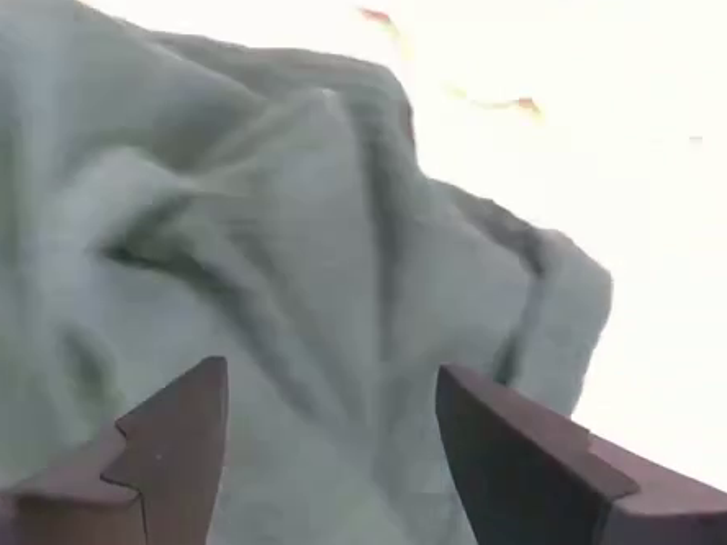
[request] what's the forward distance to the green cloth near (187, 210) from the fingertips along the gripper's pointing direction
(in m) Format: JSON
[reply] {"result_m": 0.06}
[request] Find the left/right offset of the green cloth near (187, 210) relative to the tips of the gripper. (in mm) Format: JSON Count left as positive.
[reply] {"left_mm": 40}
